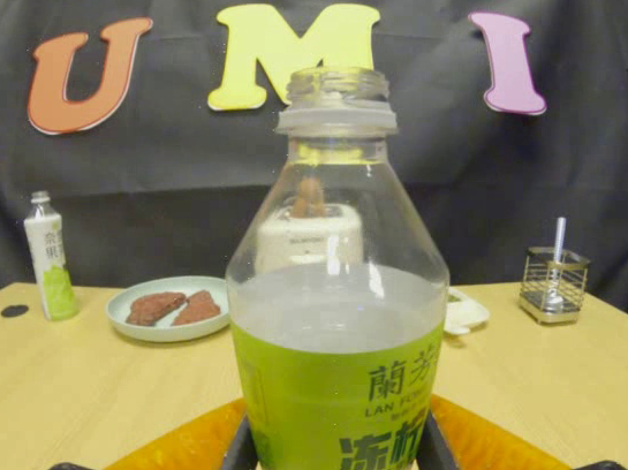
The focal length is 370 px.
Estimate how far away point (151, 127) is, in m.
0.61
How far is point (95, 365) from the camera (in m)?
0.34
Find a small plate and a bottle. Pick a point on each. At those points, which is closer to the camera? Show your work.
Small plate: pixel (184, 285), depth ~ 55.5 cm
Bottle: pixel (338, 273), depth ~ 9.0 cm
Depths: 9.0 < 55.5
Closer: bottle
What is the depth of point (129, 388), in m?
0.31
